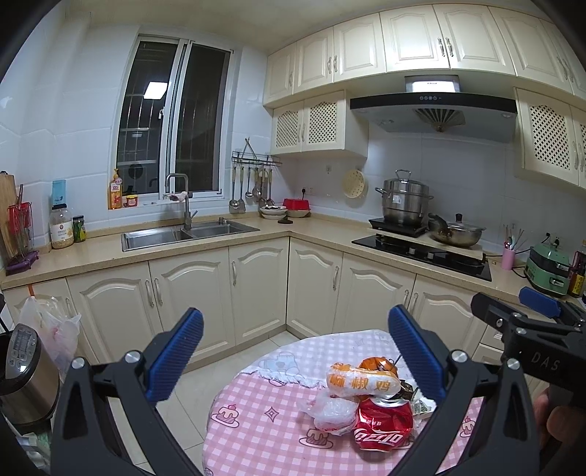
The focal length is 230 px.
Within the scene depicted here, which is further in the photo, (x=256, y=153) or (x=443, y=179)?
(x=256, y=153)

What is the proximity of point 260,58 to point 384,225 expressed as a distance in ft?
5.864

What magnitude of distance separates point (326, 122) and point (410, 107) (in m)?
0.670

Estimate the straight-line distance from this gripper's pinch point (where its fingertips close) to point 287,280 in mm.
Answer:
1390

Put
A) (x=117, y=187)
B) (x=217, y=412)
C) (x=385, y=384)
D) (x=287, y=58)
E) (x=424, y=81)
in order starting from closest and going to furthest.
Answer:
(x=385, y=384) → (x=217, y=412) → (x=424, y=81) → (x=117, y=187) → (x=287, y=58)

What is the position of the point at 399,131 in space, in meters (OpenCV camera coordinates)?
(0.727, -0.791, 1.315)

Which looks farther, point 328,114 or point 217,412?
point 328,114

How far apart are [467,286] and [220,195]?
1.712 meters

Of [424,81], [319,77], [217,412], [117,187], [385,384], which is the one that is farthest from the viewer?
[319,77]

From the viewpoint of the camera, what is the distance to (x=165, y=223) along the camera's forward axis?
4.445 feet

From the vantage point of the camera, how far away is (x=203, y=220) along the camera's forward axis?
1538 mm

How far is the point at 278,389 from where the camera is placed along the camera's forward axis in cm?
37.6

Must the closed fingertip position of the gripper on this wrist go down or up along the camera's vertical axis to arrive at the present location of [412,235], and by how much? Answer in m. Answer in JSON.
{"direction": "up", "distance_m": 0.083}

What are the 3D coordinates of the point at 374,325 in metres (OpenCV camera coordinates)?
(0.413, 0.421, 1.072)

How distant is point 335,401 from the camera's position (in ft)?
0.914

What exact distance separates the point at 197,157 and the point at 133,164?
1.698ft

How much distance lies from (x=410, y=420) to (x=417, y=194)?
1.092m

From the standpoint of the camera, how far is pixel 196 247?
1009 millimetres

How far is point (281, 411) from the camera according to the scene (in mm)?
325

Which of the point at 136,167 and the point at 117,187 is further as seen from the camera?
the point at 136,167

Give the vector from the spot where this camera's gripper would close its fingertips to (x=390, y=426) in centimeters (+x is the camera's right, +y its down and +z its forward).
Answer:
(14.8, 24.5, 10.7)

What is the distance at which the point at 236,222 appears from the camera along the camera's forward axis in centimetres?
154.6

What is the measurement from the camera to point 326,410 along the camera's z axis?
26.1cm

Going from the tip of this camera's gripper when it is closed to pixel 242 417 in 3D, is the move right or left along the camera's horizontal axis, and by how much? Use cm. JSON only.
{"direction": "left", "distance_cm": 9.1}

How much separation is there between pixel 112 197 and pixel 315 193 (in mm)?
1623

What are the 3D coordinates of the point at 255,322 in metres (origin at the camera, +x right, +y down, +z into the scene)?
(-0.257, 0.504, 1.387)

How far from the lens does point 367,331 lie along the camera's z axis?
0.564m
